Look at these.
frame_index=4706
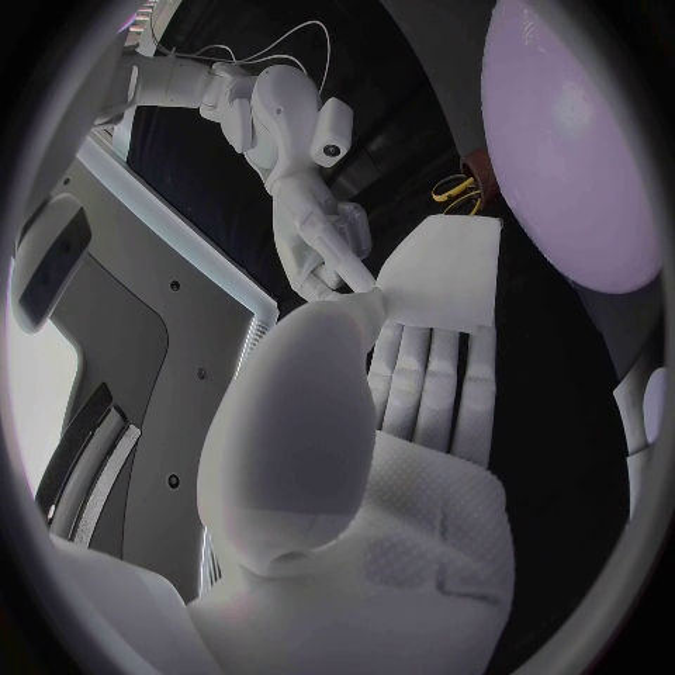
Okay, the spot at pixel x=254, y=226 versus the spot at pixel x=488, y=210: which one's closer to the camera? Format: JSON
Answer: {"result": "spot at pixel x=488, y=210"}
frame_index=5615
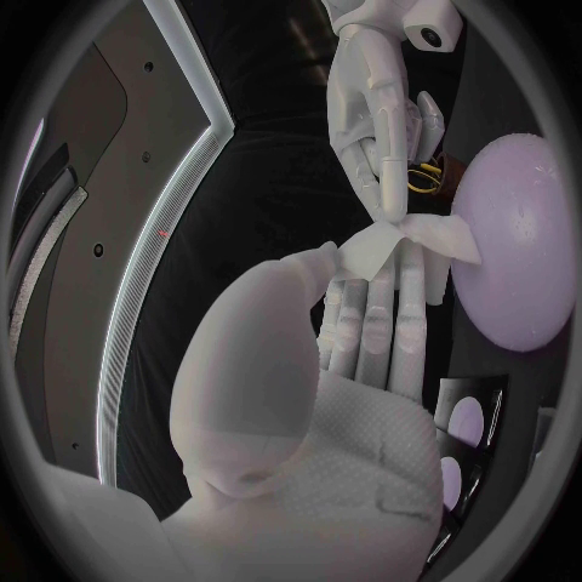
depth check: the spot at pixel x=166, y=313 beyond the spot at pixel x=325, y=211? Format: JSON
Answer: {"result": true}
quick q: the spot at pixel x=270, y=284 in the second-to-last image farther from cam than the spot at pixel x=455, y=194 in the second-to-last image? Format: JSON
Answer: {"result": true}
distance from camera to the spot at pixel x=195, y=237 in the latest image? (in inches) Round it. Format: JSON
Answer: {"result_in": 38}
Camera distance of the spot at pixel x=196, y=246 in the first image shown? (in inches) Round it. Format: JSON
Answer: {"result_in": 43}
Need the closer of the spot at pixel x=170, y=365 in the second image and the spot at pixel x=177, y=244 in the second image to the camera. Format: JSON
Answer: {"result": "spot at pixel x=170, y=365 in the second image"}
